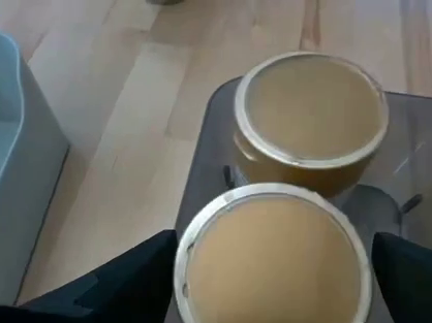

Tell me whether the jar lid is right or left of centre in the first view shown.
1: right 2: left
1
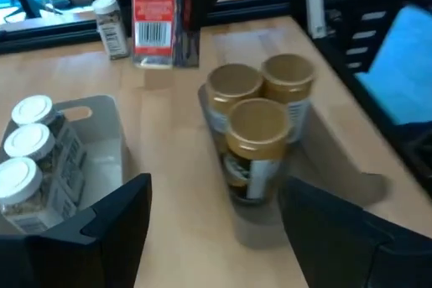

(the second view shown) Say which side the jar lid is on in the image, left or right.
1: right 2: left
2
